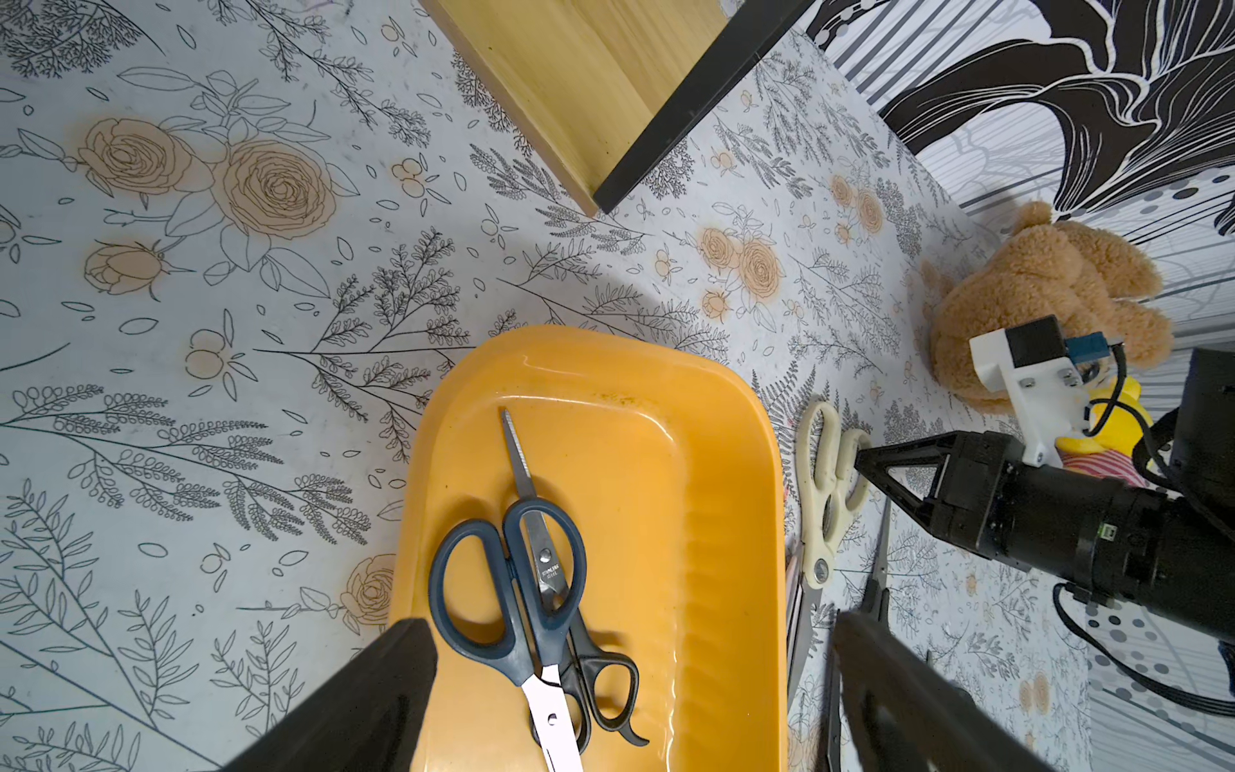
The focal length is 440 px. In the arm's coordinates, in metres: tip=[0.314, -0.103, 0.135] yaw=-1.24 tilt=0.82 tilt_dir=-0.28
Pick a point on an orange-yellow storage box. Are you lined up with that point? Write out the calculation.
Orange-yellow storage box: at (667, 468)
Where the gripper would land if lowered straight down: (493, 554)
Offset right in the picture: about 0.100 m
Offset up in the picture: about 0.035 m
Picture right, in the arm's axes = (cos(yaw), sin(yaw)) = (cos(-1.24), sin(-1.24)) = (0.325, -0.946)
Picture up, in the arm's axes = (-sin(yaw), cos(yaw)) = (0.946, 0.325)
Move = offset right * picture right + offset up * picture up = 0.100 * (0.325, -0.946) + 0.035 * (0.946, 0.325) = (0.066, -0.083) m
Target = tip + move = (0.314, -0.103) + (0.066, -0.083) = (0.380, -0.186) m
Distance to move = sqrt(0.066^2 + (-0.083)^2) = 0.106 m
Lined up (within 0.02 m)? 0.106 >= 0.02, so no
